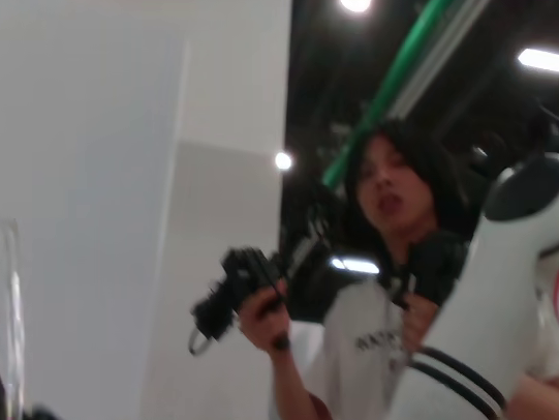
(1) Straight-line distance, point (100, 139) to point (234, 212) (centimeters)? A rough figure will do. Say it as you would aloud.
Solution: One hundred nineteen centimetres.
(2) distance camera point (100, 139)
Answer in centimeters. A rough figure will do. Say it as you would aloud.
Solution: Eighty-eight centimetres.
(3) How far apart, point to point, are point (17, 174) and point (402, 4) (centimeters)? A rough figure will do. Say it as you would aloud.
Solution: Three hundred fifty-seven centimetres.
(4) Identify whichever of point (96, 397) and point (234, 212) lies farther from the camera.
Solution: Point (234, 212).
